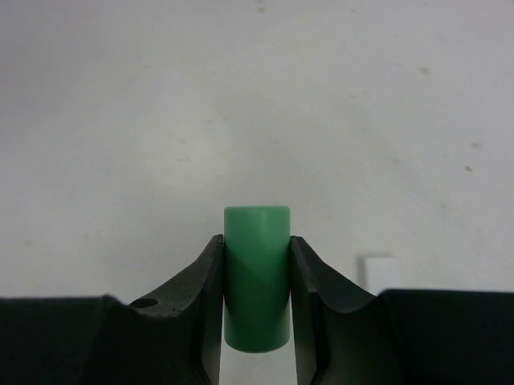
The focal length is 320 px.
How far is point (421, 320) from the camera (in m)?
0.033
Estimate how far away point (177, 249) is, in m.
0.269
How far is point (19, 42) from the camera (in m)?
0.308
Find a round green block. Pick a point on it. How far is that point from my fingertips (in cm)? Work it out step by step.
Where the fingertips would meet: pixel (260, 235), depth ~ 14.9 cm
Round green block: pixel (257, 281), depth ~ 12.3 cm
Forward = object depth - fingertip depth = 12.3 - 14.9 = -2.6 cm
Right of the fingertips ~ -0.1 cm
Down from the fingertips ~ 1.5 cm
Straight-line distance = sqrt(forward**2 + right**2 + down**2) = sqrt((-2.6)**2 + (-0.1)**2 + 1.5**2) = 3.0 cm
